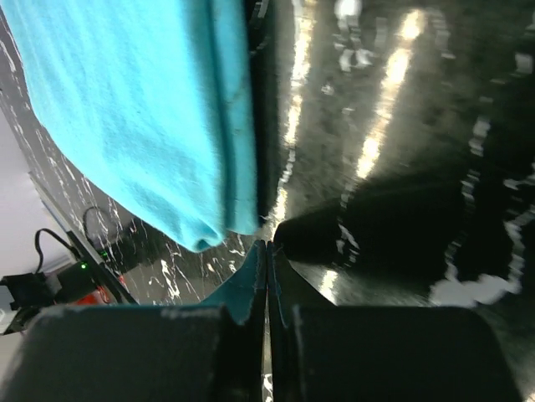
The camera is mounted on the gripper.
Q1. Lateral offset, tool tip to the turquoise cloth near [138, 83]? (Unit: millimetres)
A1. 47 millimetres to the left

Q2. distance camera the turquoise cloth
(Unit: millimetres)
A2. 121 millimetres

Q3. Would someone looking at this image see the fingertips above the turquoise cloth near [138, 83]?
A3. no

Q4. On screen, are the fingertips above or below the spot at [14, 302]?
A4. above

